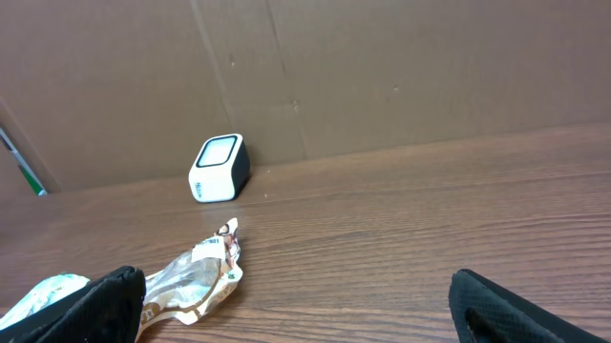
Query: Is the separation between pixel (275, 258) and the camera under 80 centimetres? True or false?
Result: True.
